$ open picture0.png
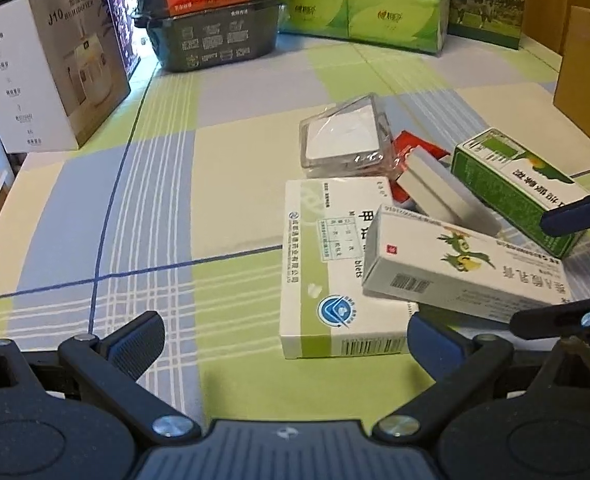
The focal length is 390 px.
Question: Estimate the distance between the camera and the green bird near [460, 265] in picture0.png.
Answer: 17.8 centimetres

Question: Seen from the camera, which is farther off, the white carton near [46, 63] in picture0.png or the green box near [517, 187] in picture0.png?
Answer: the white carton

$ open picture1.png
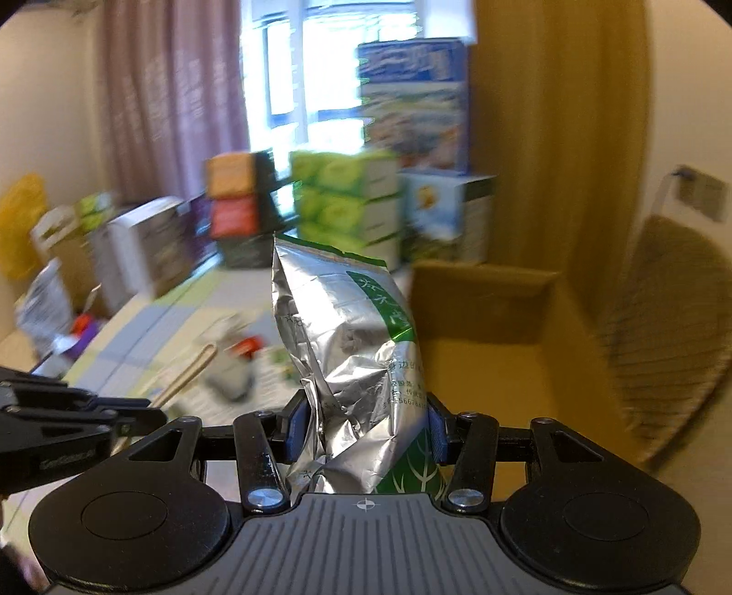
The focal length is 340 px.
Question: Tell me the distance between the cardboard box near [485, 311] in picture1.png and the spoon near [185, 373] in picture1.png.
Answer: 42.4 centimetres

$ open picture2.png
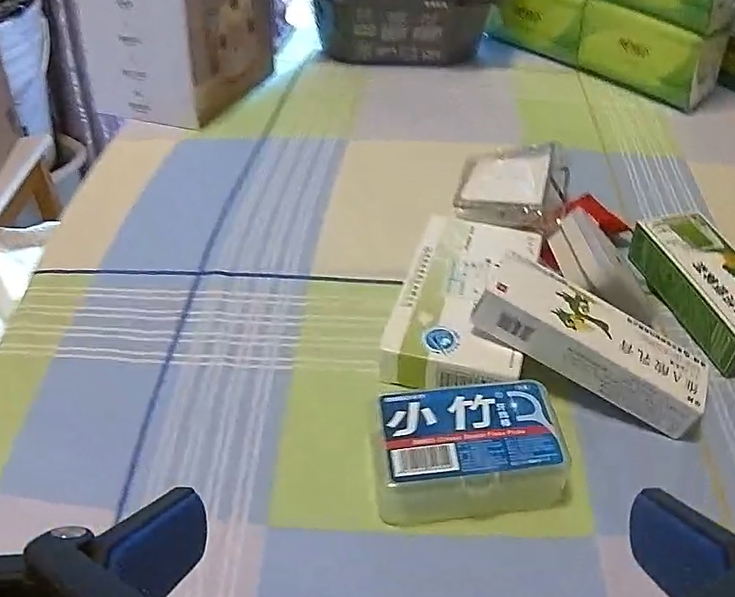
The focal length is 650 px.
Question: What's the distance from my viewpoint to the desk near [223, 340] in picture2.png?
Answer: 36.5 centimetres

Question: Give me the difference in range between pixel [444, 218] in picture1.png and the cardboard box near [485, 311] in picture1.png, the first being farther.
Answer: 13.1 centimetres

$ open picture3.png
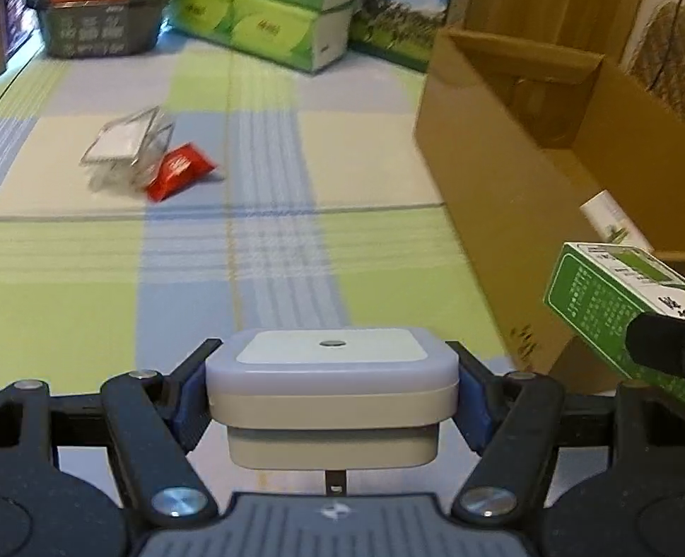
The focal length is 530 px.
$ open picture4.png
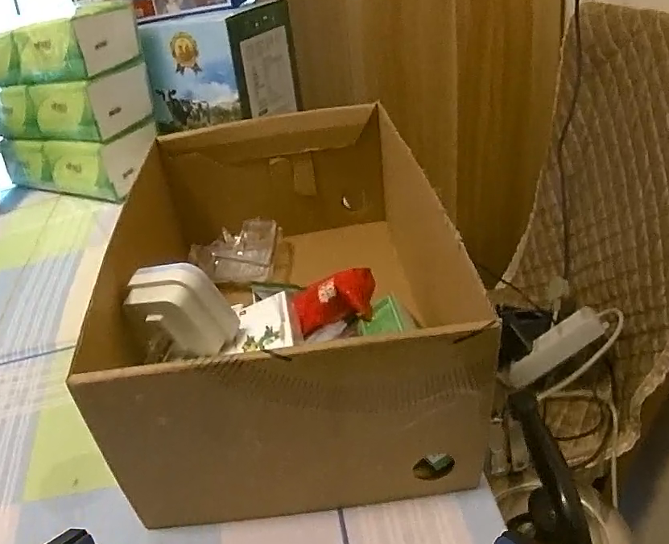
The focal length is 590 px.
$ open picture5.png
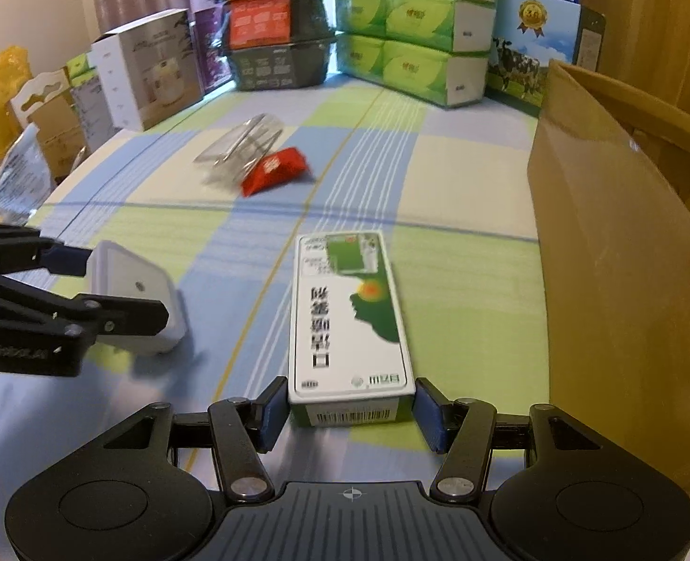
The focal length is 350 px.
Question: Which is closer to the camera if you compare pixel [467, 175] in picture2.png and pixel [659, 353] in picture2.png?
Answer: pixel [659, 353] in picture2.png

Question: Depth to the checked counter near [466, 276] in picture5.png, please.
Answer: 23.3 centimetres

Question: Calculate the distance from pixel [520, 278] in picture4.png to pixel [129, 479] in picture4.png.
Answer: 84.8 centimetres

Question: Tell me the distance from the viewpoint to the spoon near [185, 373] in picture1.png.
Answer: 40.8 centimetres

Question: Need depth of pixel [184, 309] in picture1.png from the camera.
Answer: 62.3 centimetres

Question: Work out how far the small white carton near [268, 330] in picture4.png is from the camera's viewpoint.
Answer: 38.9 centimetres

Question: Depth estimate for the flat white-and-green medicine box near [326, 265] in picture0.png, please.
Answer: 21.2 centimetres

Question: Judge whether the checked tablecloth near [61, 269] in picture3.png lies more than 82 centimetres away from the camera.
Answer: no

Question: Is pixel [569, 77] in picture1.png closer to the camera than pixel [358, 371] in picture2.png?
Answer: no

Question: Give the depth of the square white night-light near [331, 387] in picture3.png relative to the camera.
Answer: 11.5 centimetres

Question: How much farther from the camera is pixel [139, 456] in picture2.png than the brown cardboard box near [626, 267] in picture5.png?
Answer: 20.1 centimetres

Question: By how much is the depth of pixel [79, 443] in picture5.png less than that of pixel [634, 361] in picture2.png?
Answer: 14.4 centimetres

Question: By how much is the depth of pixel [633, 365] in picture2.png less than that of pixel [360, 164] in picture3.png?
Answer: 21.1 centimetres

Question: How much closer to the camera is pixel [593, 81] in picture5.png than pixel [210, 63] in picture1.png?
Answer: 95.5 centimetres

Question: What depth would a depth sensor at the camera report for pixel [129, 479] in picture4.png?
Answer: 31.3 centimetres

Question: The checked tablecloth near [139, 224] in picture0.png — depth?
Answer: 28.0 centimetres

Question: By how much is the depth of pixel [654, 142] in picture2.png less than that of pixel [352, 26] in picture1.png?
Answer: 92.6 centimetres

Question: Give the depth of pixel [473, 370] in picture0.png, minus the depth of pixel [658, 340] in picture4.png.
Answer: -62.0 centimetres

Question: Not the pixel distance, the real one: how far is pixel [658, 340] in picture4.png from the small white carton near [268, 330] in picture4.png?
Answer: 55.6 centimetres

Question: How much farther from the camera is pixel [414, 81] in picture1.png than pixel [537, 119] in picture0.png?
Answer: 17.9 centimetres

